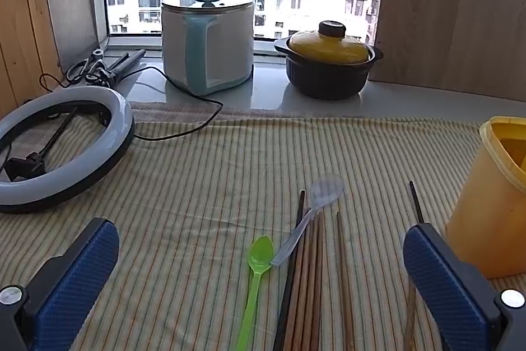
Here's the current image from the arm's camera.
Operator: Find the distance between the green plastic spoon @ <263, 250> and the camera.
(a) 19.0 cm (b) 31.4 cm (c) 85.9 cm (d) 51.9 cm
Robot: b
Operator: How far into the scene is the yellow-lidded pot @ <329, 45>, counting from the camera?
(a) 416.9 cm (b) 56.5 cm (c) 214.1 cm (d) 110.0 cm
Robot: b
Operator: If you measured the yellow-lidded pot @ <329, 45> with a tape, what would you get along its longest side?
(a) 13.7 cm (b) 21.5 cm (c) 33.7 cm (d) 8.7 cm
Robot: a
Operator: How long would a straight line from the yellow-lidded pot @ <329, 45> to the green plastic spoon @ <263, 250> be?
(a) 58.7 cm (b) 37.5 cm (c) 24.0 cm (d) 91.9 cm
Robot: b
